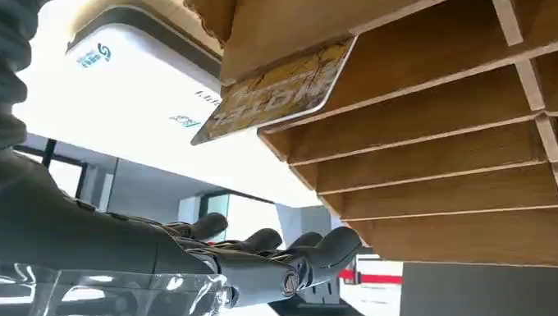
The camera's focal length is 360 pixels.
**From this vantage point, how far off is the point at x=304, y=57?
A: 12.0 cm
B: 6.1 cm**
A

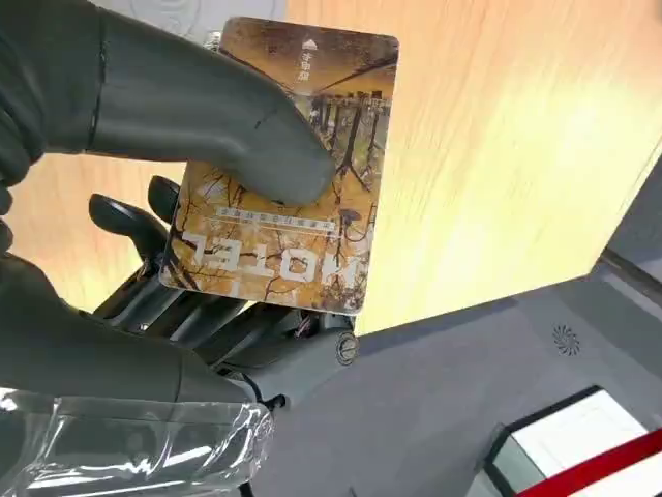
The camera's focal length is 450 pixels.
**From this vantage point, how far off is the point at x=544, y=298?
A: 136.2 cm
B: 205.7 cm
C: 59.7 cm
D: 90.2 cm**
A

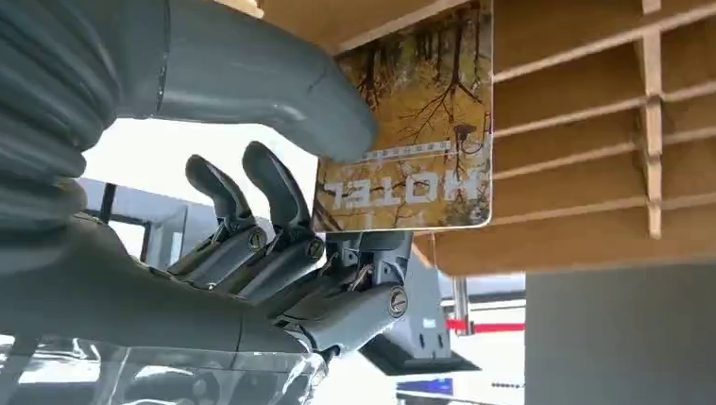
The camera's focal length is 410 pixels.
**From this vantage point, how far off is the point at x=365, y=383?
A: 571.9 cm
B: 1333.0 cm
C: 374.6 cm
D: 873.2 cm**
C

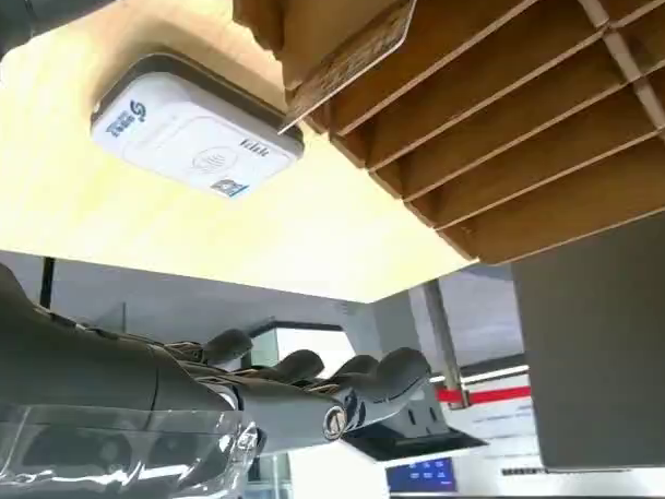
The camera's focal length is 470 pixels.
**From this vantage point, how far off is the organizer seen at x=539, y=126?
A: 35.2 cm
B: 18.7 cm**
B

